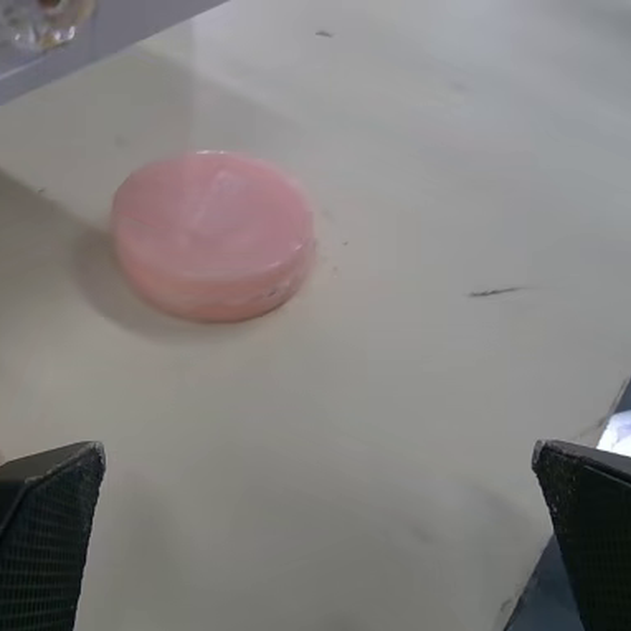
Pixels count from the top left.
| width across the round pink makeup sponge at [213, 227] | 5.3 cm |
